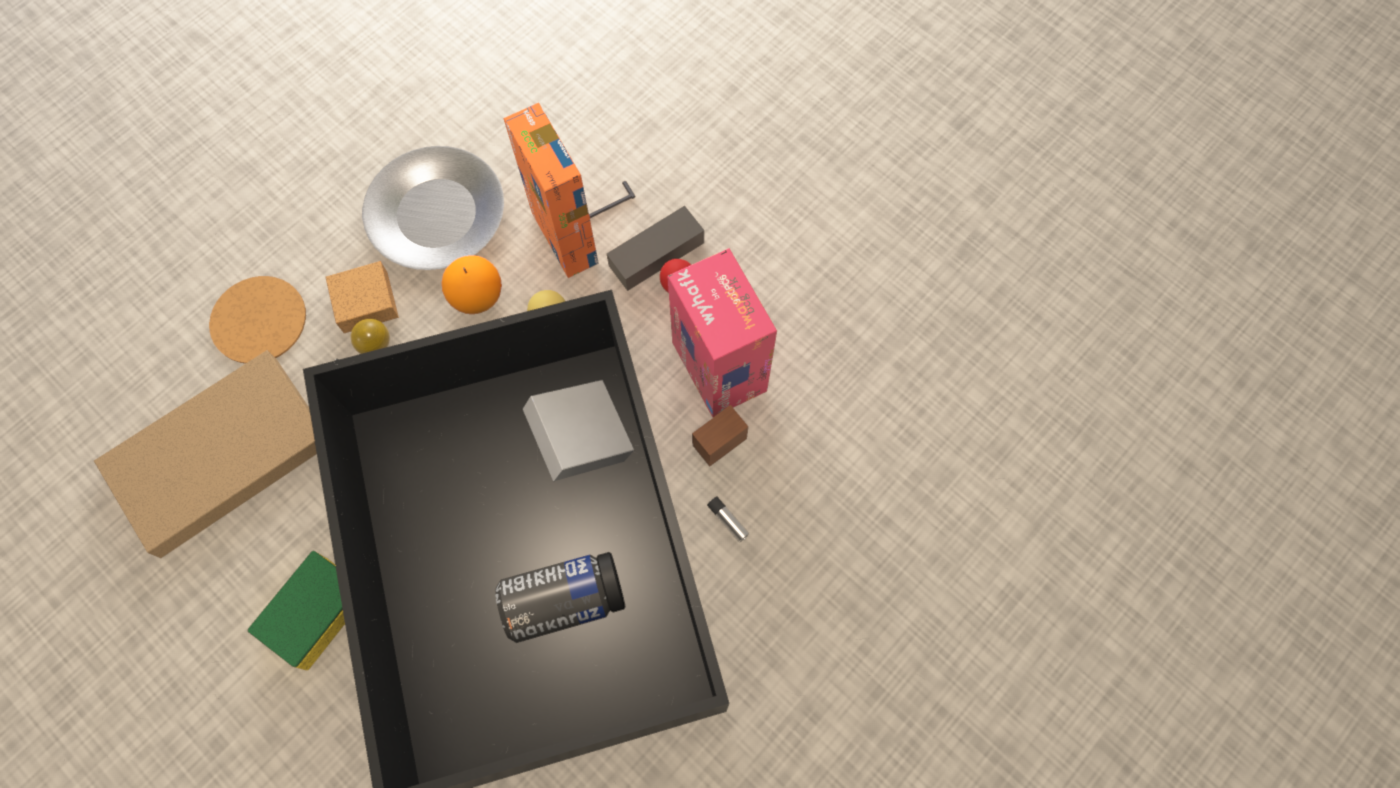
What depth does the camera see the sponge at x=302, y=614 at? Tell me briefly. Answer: 0.989 meters or so.
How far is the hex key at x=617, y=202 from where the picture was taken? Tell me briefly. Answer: 1.177 meters, roughly.
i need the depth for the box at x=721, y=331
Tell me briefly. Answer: About 0.953 meters.
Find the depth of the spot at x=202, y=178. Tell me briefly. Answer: 1.195 meters from the camera.
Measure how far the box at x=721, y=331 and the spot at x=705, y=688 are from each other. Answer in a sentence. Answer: That's roughly 0.340 meters.
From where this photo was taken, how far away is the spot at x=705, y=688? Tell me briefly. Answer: 0.998 meters.
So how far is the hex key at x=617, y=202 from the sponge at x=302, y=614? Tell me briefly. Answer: Approximately 0.542 meters.
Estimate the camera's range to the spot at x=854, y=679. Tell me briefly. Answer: 1.003 meters, roughly.
